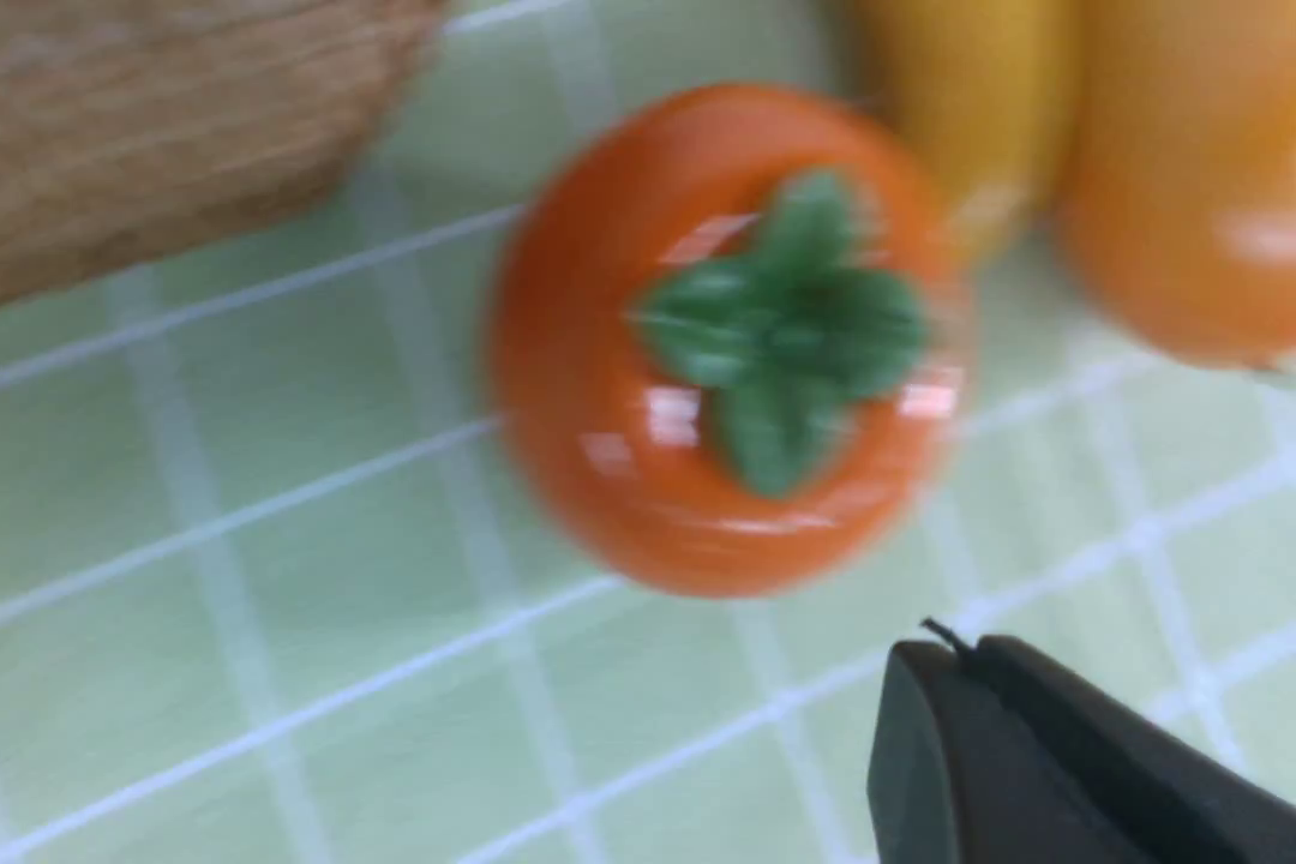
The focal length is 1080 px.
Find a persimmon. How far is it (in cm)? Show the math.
Pixel: (733, 310)
Edges: (591, 148), (879, 532)
Size in pixels = √((879 − 591)² + (532 − 148)²) = 480 px
Actual size ≈ 7.3 cm
Distance from the camera = focal length × actual size ÷ size in pixels = 1080 × 7.3 ÷ 480 = 16.4 cm
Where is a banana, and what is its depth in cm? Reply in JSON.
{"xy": [973, 58], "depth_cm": 20.9}
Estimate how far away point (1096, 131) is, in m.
0.20
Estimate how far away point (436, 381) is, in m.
0.23
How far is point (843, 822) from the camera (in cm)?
23.2
